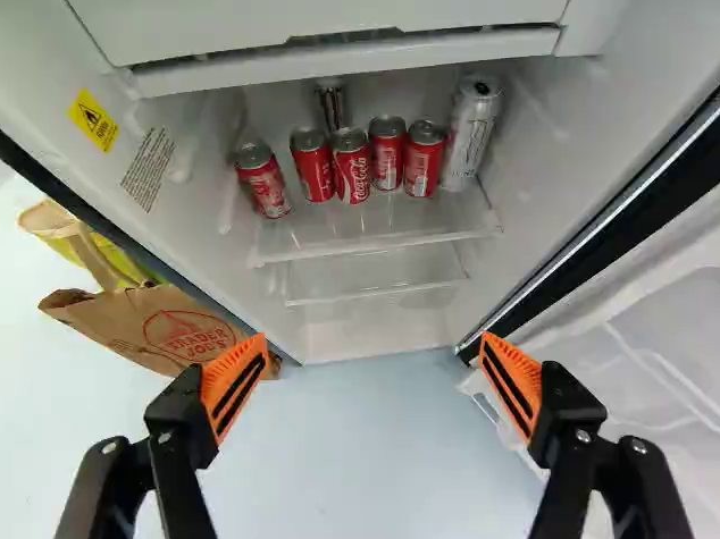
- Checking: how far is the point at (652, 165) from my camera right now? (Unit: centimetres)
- Around 20.4 centimetres.
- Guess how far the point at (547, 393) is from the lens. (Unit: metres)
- Around 0.110 metres.
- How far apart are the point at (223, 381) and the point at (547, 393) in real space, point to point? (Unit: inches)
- Around 5.9 inches.
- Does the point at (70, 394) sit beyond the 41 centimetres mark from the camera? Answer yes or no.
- Yes.
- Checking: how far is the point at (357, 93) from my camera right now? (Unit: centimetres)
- Around 48.9 centimetres.
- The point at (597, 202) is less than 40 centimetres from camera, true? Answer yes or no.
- Yes.
